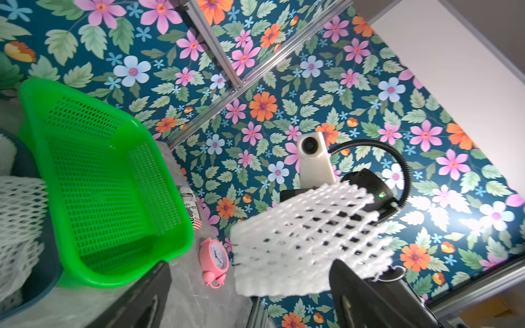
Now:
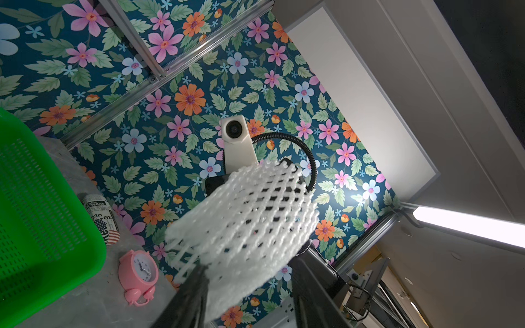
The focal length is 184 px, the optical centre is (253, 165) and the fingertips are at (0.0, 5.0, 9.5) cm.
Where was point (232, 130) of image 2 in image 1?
[308, 146]
